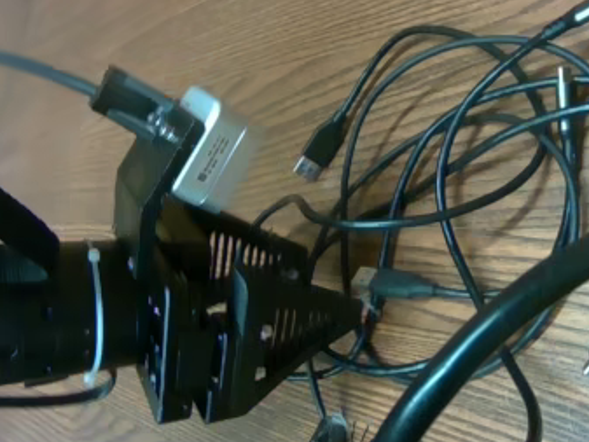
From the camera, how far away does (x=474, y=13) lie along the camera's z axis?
0.305 metres

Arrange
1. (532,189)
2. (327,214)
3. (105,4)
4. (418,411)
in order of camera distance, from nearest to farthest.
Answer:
1. (418,411)
2. (532,189)
3. (327,214)
4. (105,4)

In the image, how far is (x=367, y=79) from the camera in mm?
354

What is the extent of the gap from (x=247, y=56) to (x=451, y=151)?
23.2cm

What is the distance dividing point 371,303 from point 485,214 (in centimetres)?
8.0

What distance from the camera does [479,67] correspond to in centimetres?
29.4

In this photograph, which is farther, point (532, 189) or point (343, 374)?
point (343, 374)

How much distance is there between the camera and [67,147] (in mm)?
729

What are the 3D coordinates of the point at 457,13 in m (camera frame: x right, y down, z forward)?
(0.092, -0.118, 0.315)

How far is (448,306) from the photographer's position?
0.899 feet

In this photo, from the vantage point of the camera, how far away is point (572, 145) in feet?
0.785

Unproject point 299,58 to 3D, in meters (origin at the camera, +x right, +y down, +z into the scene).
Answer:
(0.006, -0.117, 0.418)

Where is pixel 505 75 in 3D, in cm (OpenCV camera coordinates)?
(10.8, -7.4, 27.9)

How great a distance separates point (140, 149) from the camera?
24.3 cm

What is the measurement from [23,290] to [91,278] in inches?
0.92

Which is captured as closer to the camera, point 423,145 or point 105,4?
point 423,145

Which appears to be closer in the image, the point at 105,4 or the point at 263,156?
the point at 263,156

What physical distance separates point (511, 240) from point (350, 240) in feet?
0.344

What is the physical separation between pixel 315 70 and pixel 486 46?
0.141 metres

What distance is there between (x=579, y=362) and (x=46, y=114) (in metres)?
0.776

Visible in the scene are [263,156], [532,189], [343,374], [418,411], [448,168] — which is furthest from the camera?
[263,156]

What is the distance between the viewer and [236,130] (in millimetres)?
234

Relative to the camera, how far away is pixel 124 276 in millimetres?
243
